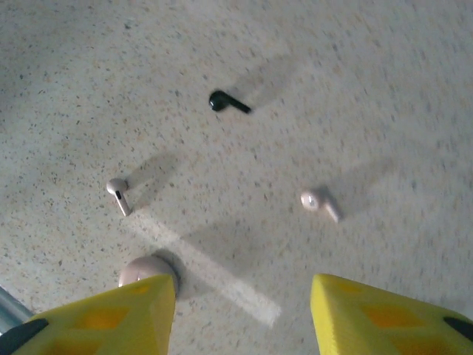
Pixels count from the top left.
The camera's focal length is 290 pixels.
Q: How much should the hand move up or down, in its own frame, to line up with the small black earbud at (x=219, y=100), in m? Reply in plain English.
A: It's 0.030 m up.
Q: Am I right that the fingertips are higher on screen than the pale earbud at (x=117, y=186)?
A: No.
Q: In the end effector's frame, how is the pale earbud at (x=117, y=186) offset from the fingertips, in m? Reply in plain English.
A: It's 0.101 m left, 0.037 m down and 0.142 m forward in the gripper's frame.
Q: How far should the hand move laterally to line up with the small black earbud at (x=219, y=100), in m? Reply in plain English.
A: 0.016 m left, more or less.
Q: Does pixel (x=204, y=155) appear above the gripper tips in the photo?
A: Yes.
